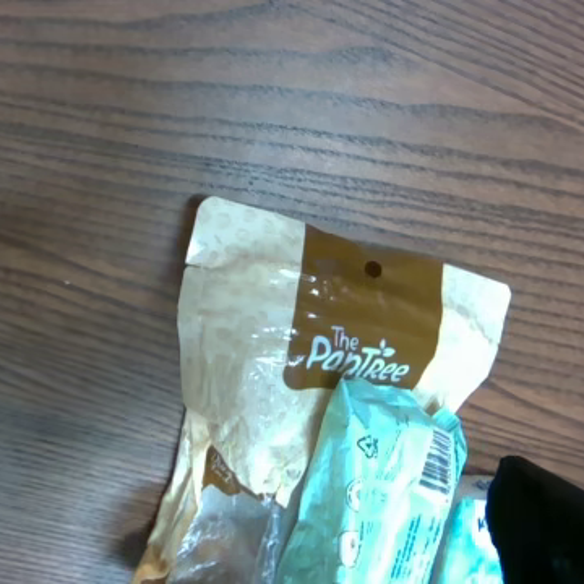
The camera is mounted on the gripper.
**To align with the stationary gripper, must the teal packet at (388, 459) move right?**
No

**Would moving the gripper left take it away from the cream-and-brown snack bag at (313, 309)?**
Yes

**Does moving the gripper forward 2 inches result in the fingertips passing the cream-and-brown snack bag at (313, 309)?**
No

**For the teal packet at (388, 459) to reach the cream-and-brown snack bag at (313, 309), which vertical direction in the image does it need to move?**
Up

